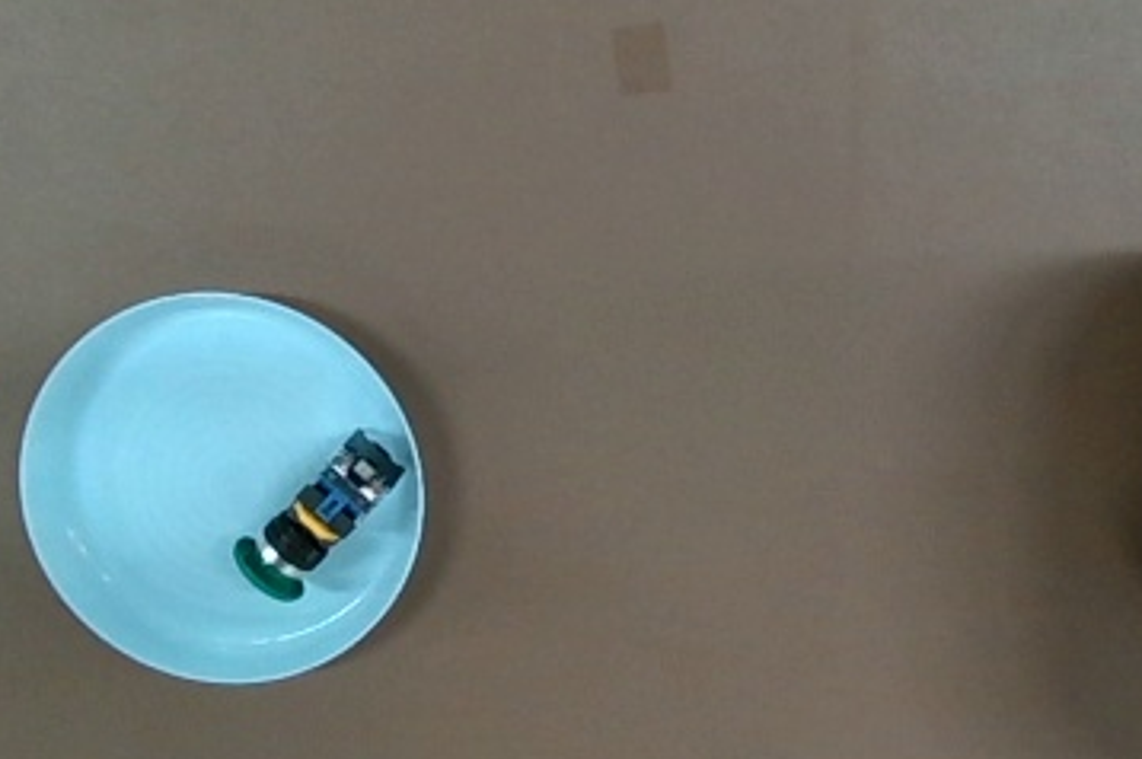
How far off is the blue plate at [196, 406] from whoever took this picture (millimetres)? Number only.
575
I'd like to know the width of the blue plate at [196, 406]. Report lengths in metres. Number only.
0.185
